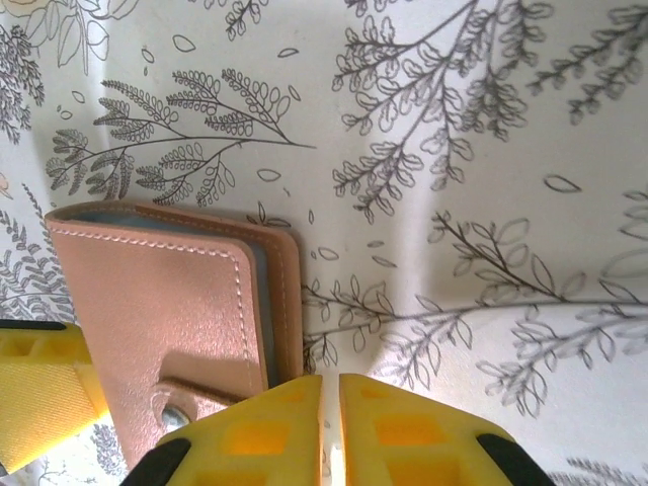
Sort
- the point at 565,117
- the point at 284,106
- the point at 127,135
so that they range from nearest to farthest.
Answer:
1. the point at 565,117
2. the point at 284,106
3. the point at 127,135

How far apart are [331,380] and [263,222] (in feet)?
0.156

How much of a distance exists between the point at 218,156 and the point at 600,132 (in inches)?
3.19

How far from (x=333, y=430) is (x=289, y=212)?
6.7 centimetres

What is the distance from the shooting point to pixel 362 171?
8.3 centimetres

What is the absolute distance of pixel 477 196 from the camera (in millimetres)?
74

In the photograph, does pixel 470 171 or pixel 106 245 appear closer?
pixel 470 171

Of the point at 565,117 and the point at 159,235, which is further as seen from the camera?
the point at 159,235

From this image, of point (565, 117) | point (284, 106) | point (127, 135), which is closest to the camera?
point (565, 117)

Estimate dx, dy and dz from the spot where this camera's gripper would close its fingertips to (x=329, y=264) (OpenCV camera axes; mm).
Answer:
(-1, -30, 3)

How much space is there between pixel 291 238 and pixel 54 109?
0.313ft

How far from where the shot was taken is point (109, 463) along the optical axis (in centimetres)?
21.3

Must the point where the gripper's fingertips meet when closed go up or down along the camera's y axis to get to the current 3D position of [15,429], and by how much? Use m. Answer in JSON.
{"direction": "down", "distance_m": 0.033}

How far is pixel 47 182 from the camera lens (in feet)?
0.469

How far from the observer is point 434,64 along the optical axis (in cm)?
7.0

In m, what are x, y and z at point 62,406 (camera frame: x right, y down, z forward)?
(-0.099, 0.061, 0.147)

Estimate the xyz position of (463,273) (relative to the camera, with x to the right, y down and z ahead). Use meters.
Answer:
(0.028, 0.006, 0.081)

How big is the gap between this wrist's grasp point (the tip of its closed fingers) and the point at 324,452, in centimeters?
4.1

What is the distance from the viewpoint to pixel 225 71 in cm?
9.1

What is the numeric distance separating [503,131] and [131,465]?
161mm

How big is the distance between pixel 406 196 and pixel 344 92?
24mm

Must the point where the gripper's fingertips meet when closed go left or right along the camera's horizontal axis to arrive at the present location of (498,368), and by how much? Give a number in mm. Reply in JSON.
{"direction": "right", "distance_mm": 36}

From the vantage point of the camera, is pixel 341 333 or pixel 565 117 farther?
pixel 341 333

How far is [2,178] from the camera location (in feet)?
0.518

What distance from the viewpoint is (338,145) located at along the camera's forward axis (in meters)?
0.084

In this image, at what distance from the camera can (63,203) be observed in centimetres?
14.3

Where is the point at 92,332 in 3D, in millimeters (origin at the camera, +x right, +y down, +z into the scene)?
(-72, 27, 120)
